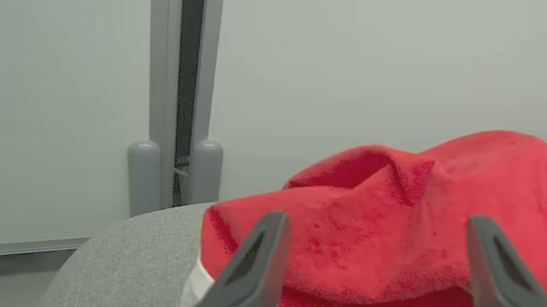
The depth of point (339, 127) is 69.7cm.
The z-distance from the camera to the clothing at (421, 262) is 14.3cm.
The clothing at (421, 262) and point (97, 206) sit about 60.9cm from each other.
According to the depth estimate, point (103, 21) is 55.0cm from the camera.
